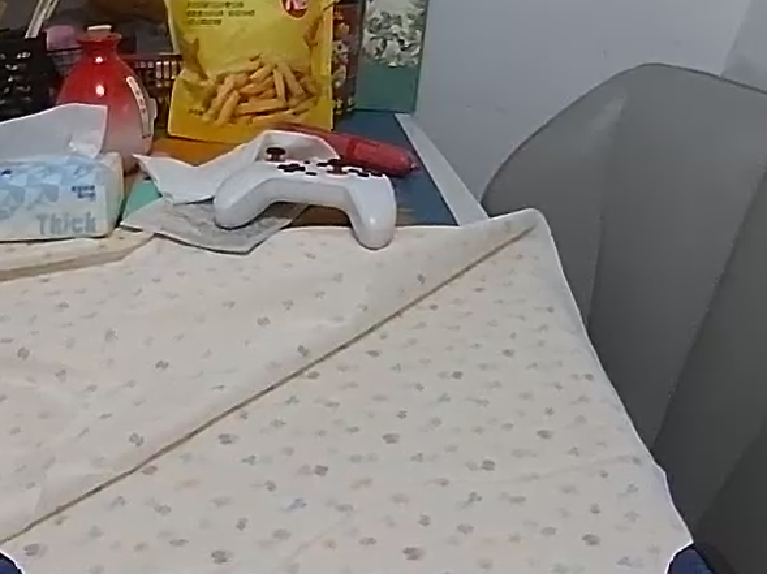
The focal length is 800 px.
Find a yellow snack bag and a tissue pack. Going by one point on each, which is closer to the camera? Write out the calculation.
Yellow snack bag: pixel (258, 18), depth ≈ 82.8 cm
Tissue pack: pixel (37, 194), depth ≈ 60.7 cm
Comparison: 60.7 < 82.8
Answer: tissue pack
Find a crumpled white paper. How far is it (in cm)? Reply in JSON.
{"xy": [199, 175], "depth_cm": 71.9}
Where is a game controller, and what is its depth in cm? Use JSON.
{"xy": [310, 194], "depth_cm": 66.6}
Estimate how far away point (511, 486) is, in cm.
41.1
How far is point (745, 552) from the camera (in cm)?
60.9
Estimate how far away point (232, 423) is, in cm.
44.5
